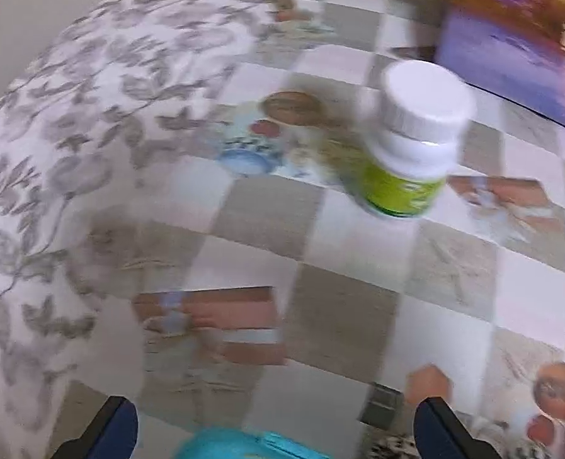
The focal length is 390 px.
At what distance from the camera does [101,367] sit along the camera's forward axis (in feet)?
0.707

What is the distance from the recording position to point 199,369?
8.45 inches

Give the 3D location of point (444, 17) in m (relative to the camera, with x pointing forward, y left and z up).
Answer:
(0.338, -0.167, 0.230)

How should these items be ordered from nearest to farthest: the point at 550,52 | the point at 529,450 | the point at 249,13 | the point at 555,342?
the point at 529,450, the point at 555,342, the point at 550,52, the point at 249,13

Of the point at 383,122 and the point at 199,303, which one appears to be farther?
the point at 199,303

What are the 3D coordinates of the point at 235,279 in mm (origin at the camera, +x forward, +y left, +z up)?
(243, 30, -31)

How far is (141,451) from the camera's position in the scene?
0.621 feet

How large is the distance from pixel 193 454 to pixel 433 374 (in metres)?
0.155

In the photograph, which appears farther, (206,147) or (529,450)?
(206,147)

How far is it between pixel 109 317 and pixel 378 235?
0.617 ft

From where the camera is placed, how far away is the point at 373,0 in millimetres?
357

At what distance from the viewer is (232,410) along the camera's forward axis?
202 mm

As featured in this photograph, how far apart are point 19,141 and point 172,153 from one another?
0.619 ft

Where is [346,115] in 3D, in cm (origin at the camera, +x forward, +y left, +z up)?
(31.4, -5.3, 9.7)

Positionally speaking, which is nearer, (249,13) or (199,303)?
(199,303)

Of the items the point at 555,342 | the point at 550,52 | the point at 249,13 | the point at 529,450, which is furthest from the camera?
the point at 249,13

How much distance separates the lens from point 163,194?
0.915 ft

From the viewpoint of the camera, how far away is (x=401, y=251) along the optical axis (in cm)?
25.0

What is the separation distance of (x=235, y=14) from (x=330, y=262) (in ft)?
1.103

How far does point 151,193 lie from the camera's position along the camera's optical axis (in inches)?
11.02

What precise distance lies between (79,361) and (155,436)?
0.073 metres

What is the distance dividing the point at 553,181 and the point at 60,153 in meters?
0.442

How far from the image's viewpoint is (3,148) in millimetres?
327
